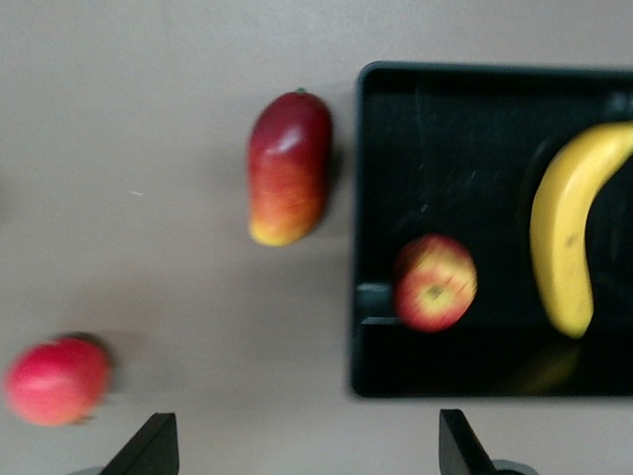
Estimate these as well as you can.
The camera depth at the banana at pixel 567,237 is 13.7 inches.
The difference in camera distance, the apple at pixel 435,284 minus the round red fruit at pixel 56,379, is -2.2 inches.
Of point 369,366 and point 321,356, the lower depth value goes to point 369,366.
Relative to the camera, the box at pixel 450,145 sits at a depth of 14.4 inches.
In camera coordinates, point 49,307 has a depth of 17.1 inches.
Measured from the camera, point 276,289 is 16.4 inches away.
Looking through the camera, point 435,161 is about 14.6 inches away.
